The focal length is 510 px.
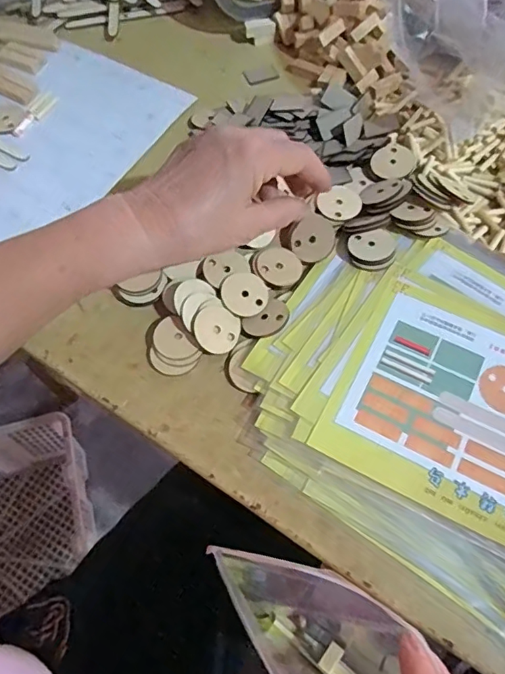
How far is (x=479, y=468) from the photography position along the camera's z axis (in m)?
0.309

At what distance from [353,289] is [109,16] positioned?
1.317 ft

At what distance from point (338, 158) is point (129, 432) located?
792 mm

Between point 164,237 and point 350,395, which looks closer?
point 164,237

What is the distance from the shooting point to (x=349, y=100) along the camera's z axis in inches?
17.58

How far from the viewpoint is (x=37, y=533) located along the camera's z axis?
1.030 meters

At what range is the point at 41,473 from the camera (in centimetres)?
106.9

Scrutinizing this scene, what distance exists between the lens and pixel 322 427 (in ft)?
1.063

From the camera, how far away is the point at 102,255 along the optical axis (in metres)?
0.296

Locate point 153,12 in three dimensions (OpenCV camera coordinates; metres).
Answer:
(-0.104, -0.342, 0.537)

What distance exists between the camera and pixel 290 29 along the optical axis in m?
0.503

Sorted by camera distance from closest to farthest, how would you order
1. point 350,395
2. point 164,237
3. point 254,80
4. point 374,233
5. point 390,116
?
point 164,237
point 350,395
point 374,233
point 390,116
point 254,80

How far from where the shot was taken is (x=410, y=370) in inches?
13.46

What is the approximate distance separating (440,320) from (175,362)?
0.617ft

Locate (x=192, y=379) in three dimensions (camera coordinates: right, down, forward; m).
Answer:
(-0.042, 0.030, 0.357)

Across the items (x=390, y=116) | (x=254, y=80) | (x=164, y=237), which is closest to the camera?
(x=164, y=237)

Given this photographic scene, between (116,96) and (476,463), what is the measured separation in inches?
17.25

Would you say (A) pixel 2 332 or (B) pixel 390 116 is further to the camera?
(B) pixel 390 116

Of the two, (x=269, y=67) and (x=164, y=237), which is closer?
(x=164, y=237)

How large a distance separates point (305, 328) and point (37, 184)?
0.873 feet

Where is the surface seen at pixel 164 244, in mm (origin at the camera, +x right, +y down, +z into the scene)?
(-53, -55, 305)

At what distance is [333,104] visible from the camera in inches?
17.59

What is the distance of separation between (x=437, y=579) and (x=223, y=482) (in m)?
0.139
